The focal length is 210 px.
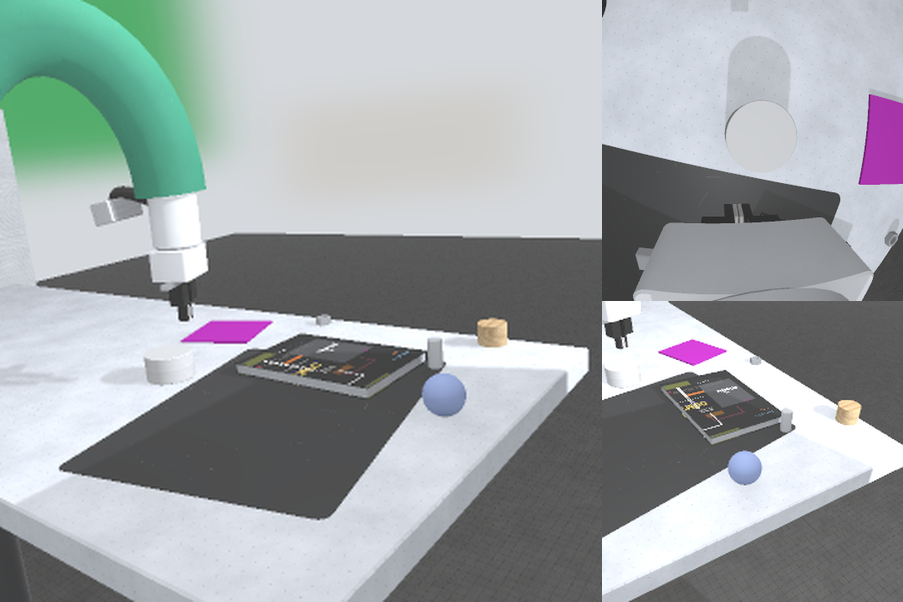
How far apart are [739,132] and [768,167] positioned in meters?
0.037

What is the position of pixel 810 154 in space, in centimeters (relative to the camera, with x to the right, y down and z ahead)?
(5.8, 0.4, 20.4)

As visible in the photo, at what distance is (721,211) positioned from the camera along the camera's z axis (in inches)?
7.84

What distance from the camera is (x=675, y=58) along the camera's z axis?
170mm

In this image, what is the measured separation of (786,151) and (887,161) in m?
0.148

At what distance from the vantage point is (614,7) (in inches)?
5.82

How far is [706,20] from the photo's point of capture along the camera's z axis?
0.553 ft

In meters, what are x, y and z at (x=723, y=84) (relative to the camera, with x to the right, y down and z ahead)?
(-0.025, -0.059, 0.181)

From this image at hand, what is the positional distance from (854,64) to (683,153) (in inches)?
7.93

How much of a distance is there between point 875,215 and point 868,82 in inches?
6.40

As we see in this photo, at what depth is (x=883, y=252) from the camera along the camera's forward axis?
0.251m

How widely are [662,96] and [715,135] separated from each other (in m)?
0.061

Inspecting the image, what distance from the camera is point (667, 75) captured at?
6.75 inches

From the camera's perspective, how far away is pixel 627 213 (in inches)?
7.26

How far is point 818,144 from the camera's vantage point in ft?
0.670

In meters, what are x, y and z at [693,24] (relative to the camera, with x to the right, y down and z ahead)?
(-0.051, -0.119, 0.167)

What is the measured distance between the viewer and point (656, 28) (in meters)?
0.162
